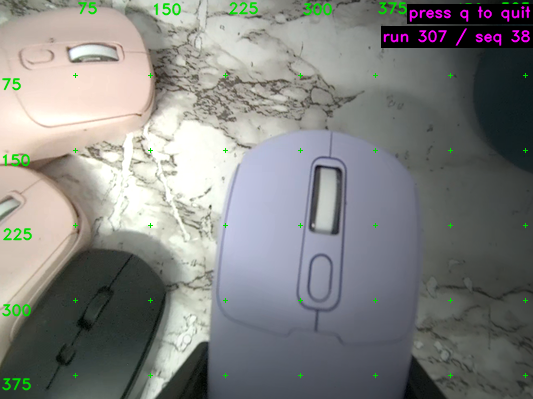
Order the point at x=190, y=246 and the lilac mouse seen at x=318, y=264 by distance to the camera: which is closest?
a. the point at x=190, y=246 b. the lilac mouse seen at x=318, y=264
b

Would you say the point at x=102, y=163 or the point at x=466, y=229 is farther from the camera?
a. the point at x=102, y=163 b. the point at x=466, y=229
a

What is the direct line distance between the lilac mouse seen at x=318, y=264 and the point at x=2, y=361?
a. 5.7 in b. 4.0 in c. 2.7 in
a

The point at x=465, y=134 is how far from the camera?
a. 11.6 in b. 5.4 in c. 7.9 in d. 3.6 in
b

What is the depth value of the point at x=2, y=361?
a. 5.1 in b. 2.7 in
a

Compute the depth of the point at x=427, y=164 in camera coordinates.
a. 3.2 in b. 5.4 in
b

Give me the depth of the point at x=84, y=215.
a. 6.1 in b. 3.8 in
a

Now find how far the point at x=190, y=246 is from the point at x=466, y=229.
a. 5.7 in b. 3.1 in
a

